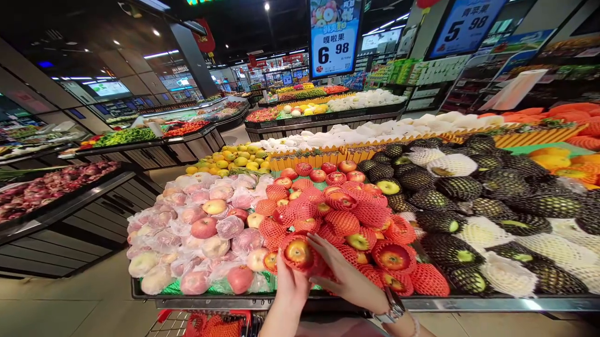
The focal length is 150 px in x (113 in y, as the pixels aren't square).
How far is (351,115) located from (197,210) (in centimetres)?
289.2

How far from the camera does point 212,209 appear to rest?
0.54 metres

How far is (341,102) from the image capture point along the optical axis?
2.61 m

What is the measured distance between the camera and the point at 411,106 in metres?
5.07

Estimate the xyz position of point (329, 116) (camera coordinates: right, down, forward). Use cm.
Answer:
(46.9, -114.6, 256.8)

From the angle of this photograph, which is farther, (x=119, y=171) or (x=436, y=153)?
(x=119, y=171)

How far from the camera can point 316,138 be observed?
1.02m

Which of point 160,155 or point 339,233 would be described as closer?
point 339,233

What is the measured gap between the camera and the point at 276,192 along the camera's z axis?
0.56 meters

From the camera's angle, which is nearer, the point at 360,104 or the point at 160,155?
the point at 360,104

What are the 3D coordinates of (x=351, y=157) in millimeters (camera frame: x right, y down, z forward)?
(254, -72, 804)

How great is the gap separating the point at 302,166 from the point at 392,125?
79.9 cm

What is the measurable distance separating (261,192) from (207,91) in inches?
21.18

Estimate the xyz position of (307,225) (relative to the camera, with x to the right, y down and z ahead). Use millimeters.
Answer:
(21, 226, 447)

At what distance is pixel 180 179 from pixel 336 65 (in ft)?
3.14

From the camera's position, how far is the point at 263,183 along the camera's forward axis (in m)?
0.67

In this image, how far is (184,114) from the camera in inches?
201.84

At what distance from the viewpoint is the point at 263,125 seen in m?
2.40

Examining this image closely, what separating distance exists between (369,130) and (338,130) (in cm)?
22.5

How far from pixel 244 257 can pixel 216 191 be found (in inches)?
13.65

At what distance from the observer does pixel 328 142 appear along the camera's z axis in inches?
35.85

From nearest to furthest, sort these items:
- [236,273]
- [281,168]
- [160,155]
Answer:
[236,273] < [281,168] < [160,155]

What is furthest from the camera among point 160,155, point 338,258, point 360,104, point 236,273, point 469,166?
point 160,155
